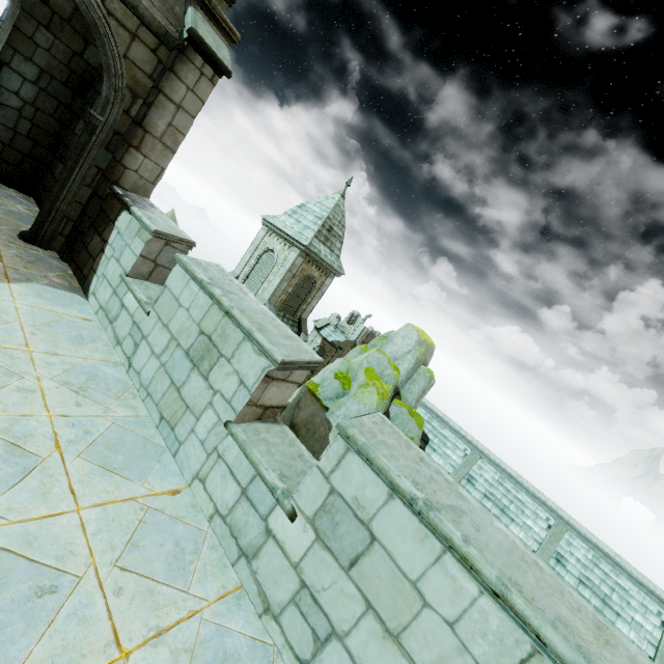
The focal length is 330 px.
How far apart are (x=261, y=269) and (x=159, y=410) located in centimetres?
2237

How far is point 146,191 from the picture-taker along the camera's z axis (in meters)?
6.31

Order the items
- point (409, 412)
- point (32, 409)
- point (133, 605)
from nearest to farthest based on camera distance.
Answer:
point (133, 605), point (32, 409), point (409, 412)

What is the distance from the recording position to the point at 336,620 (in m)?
2.37

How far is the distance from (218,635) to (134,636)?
58 centimetres

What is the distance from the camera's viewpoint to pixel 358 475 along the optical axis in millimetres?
2525

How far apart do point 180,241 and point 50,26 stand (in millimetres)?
6137

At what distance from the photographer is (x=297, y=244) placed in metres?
23.5

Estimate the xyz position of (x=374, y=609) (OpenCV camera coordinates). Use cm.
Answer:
(29, 191, 228)

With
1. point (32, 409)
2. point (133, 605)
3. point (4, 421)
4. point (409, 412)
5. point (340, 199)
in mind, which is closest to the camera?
point (133, 605)

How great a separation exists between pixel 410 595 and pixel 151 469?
2.58 metres

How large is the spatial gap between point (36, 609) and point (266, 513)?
1.48 m

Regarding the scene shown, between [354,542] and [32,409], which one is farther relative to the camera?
[32,409]

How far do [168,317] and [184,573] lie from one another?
2.75 metres

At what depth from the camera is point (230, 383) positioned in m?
3.40

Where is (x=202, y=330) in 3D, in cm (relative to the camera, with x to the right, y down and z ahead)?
(-148, -2, 381)

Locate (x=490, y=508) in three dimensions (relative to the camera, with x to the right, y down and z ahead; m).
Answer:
(10.19, 11.39, 21.38)

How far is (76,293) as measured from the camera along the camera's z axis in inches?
211

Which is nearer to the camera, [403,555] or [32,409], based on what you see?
[403,555]

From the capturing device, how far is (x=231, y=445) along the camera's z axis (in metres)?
3.21

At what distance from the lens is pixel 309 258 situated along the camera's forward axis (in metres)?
24.3

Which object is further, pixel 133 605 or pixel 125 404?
pixel 125 404

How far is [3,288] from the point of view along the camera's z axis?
4.32 m
